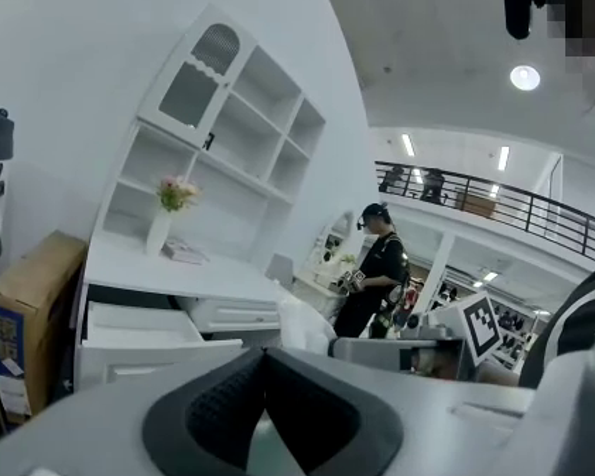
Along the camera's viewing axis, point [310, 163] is 1.42 metres out.
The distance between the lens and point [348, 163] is 2.18 metres.
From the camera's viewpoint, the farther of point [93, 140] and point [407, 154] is point [407, 154].
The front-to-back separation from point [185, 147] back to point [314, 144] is 0.60 metres.
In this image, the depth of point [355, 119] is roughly 2.08 metres.
